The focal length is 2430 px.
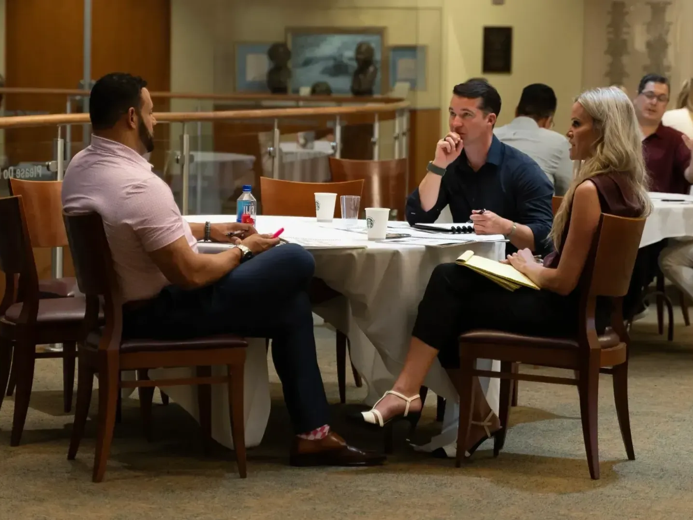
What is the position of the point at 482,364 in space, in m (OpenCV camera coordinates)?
(0.45, 0.34, 8.03)

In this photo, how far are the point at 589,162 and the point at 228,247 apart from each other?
3.86ft

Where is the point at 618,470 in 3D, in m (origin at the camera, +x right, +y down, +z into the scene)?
(0.86, 0.67, 7.69)

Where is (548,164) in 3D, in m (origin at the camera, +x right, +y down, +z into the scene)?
(0.98, -0.47, 11.83)

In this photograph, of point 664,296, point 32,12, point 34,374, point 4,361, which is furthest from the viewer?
point 32,12

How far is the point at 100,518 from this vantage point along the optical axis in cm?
652

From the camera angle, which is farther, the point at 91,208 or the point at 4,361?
the point at 4,361

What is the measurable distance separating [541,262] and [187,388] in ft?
4.24

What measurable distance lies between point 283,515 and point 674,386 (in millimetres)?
4153

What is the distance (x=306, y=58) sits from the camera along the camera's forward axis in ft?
75.8

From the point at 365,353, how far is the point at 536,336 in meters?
0.75

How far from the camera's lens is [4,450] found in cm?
800

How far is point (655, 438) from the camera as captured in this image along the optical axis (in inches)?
336

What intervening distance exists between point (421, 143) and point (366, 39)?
3.97 feet

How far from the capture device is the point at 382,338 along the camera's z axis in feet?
25.6

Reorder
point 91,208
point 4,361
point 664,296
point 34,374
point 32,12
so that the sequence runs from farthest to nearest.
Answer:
point 32,12, point 664,296, point 34,374, point 4,361, point 91,208

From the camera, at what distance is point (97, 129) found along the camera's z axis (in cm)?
733

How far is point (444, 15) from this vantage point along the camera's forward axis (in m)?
22.3

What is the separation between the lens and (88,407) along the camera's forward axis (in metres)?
7.92

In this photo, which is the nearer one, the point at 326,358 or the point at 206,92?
the point at 326,358

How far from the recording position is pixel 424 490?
23.4 feet

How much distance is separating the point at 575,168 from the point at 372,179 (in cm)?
106

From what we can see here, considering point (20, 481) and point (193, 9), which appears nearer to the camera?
point (20, 481)
